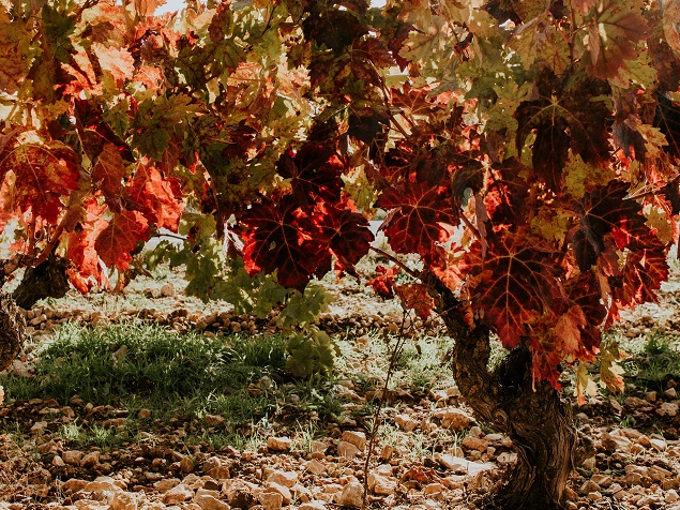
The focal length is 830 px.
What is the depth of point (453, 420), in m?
2.961
